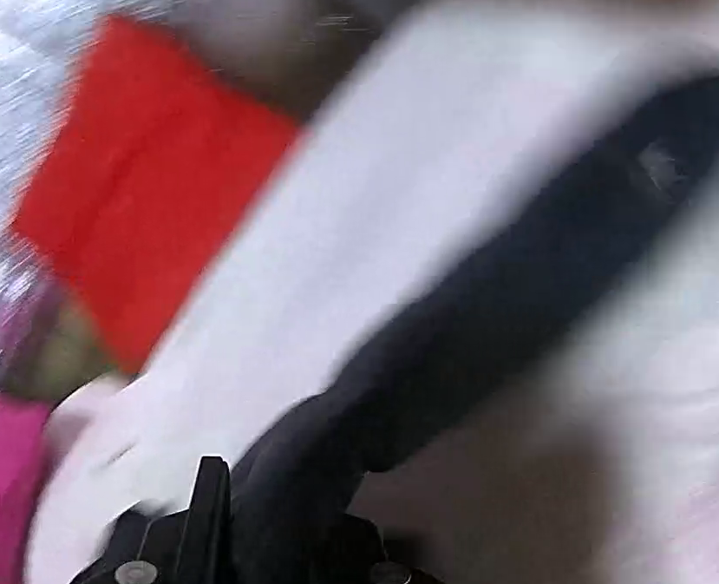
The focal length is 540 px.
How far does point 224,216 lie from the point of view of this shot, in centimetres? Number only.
60.4
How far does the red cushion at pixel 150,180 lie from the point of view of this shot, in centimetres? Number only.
62.7
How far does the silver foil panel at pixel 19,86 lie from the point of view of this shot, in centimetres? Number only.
63.6
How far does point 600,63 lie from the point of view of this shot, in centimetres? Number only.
26.3
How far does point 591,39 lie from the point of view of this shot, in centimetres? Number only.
27.6
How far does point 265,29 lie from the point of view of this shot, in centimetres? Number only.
71.7
